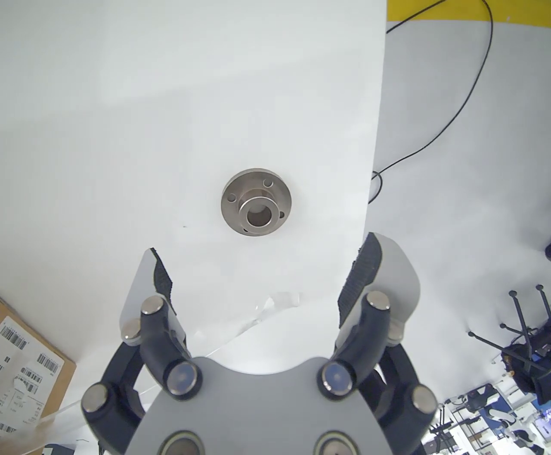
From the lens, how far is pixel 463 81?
686 mm

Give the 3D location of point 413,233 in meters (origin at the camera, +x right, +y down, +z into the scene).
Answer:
(0.747, 0.030, 1.016)

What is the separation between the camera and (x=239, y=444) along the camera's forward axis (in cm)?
4.4

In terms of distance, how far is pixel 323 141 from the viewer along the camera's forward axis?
0.146 m

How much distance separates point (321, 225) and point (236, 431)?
0.160m

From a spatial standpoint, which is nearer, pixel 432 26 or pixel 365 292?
pixel 365 292

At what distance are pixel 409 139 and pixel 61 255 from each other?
1.033 meters

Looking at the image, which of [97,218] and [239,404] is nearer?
[239,404]

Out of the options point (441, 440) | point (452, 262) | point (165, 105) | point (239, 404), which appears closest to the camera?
point (239, 404)

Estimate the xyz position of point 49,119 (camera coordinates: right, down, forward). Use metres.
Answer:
(-0.130, -0.066, 0.114)

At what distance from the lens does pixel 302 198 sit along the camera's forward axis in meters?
0.170

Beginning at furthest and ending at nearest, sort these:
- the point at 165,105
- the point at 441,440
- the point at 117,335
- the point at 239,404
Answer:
the point at 441,440
the point at 117,335
the point at 165,105
the point at 239,404

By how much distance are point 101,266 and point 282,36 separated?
0.736ft

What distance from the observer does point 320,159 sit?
153 millimetres

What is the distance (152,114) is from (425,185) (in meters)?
1.110

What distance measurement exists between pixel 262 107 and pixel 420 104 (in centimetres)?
91.5

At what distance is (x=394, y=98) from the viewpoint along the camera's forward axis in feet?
2.295

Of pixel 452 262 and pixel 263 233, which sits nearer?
pixel 263 233

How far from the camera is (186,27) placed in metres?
0.101

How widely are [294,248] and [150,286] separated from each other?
0.133 m

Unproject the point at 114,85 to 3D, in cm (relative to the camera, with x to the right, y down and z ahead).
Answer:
(-8.6, -8.1, 11.1)

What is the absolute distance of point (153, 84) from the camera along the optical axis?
11.4 cm

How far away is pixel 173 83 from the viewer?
11.5cm
